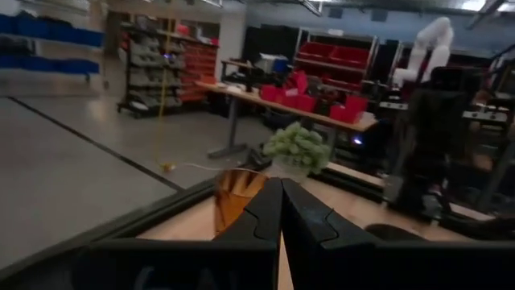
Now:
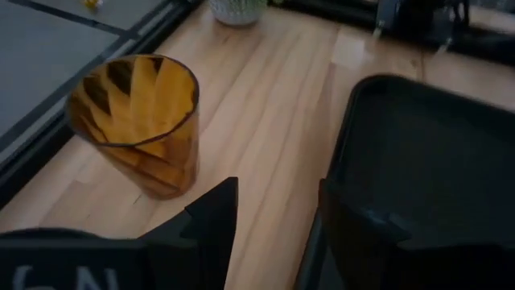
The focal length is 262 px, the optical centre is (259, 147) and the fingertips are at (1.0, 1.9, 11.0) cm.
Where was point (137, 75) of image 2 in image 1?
[242, 178]
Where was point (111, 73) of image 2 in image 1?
[233, 173]
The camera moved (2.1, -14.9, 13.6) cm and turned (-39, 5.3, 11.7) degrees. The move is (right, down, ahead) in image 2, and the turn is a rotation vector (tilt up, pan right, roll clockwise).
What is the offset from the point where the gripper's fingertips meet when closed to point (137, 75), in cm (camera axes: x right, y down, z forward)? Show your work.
In image 1: (242, 178)
Lens distortion: small
Corrected for the turn = (242, 178) rotated by (39, -5.3, -11.7) degrees = (198, -11)
Parallax in y = -11 - 75 = -86 px
Pixels from centre = -11 - 147 = -158 px
Depth = (focal length × move down - pixels from centre × move ahead) / parallax = (262 × (-14.9) - (-158) × 13.6) / (-86) = (-3903.8 - (-2148.8)) / (-86) = -1755 / (-86) = 20.4 cm
Right of the camera ≈ -9.6 cm
Down from the camera ≈ -5.7 cm
From the fingertips = (right, down, depth) - fingertips = (-9.6, -5.7, 20.4) - (1.0, 1.9, 11.0) = (-10.6, -7.6, 9.4) cm
Between the fingers? no
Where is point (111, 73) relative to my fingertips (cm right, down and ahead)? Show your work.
In image 1: (233, 173)
Lens distortion: small
Corrected for the turn = (233, 173) rotated by (39, -5.3, -11.7) degrees = (186, -16)
Parallax in y = -16 - 73 = -89 px
Pixels from centre = -16 - 147 = -163 px
Depth = (focal length × move down - pixels from centre × move ahead) / parallax = (262 × (-14.9) - (-163) × 13.6) / (-89) = (-3903.8 - (-2216.8)) / (-89) = -1687 / (-89) = 19.0 cm
Right of the camera = (x - centre x) × depth / focal length = (111 - 259) × 19.0 / 262 = -10.7 cm
Down from the camera = (y - centre y) × depth / focal length = (73 - 147) × 19.0 / 262 = -5.4 cm
From the fingertips = (right, down, depth) - fingertips = (-10.7, -5.4, 19.0) - (1.0, 1.9, 11.0) = (-11.7, -7.3, 8.0) cm
Between the fingers? no
